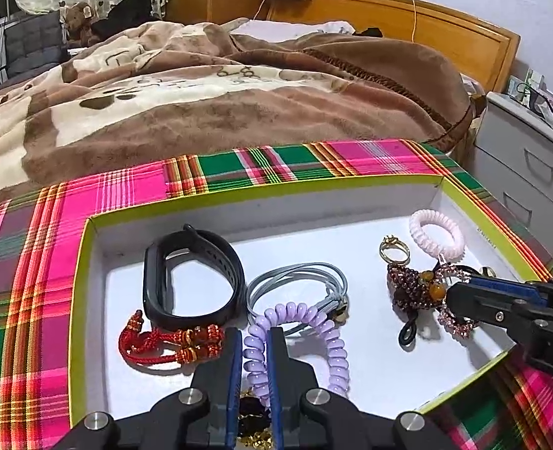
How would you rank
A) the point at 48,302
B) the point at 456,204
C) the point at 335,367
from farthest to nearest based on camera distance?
the point at 456,204 → the point at 48,302 → the point at 335,367

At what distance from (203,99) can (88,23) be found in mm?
1890

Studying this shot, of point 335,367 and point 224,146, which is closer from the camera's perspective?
point 335,367

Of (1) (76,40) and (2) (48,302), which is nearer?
(2) (48,302)

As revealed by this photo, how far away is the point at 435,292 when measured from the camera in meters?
0.149

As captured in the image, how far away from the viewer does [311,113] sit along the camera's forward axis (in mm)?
560

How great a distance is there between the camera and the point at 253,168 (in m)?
0.276

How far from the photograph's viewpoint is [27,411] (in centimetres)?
9.3

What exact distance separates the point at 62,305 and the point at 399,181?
0.258 meters

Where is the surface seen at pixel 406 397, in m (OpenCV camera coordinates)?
(0.068, 0.085, 0.128)

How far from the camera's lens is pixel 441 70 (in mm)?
670

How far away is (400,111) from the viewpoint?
65.7 cm

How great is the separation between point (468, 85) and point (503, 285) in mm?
954

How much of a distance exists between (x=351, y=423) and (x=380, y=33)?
1.271m

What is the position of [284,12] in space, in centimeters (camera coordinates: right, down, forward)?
(7.4, -134.1, 158.8)

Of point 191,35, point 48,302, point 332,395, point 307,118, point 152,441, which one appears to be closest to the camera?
point 152,441

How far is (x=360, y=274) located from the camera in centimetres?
18.9

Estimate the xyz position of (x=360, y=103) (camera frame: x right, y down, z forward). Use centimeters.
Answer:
(20.4, -29.8, 68.7)

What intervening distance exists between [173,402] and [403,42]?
0.963 meters

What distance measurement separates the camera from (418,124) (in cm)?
64.3

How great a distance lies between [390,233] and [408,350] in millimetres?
97

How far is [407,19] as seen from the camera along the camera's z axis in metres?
1.047

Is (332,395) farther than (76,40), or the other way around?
(76,40)
